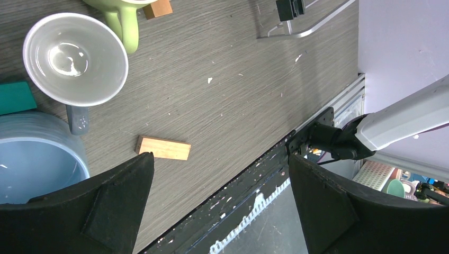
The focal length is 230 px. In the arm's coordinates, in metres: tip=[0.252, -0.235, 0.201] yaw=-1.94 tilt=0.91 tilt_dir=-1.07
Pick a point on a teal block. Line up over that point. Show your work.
Teal block: at (16, 97)
Going straight down, the gripper lands at: (128, 117)
Gap right in the image ~ -0.103 m
Gap up in the image ~ 0.032 m
Image right, in the arm's axes = (cos(yaw), sin(yaw)) = (cos(-1.94), sin(-1.94)) = (-0.361, -0.933)
Image up, in the arm's axes = (-sin(yaw), cos(yaw)) = (0.933, -0.361)
Move = gap right * image right + gap up * image up = -0.103 * (-0.361, -0.933) + 0.032 * (0.933, -0.361) = (0.067, 0.085) m
Goal = tip + move = (0.252, -0.235) + (0.067, 0.085) = (0.319, -0.150) m
Distance to move = sqrt(0.067**2 + 0.085**2) = 0.108 m
Lined up to begin with (within 0.02 m)? 0.108 >= 0.02, so no
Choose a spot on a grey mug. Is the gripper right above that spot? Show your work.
Grey mug: at (77, 58)
Going straight down, the gripper lands at: (128, 117)
Gap right in the image ~ -0.050 m
Gap up in the image ~ 0.069 m
Image right, in the arm's axes = (cos(yaw), sin(yaw)) = (cos(-1.94), sin(-1.94)) = (-0.361, -0.933)
Image up, in the arm's axes = (-sin(yaw), cos(yaw)) = (0.933, -0.361)
Move = gap right * image right + gap up * image up = -0.050 * (-0.361, -0.933) + 0.069 * (0.933, -0.361) = (0.082, 0.022) m
Goal = tip + move = (0.252, -0.235) + (0.082, 0.022) = (0.334, -0.213) m
Distance to move = sqrt(0.082**2 + 0.022**2) = 0.085 m
Lined up (within 0.02 m)? 0.085 >= 0.02, so no
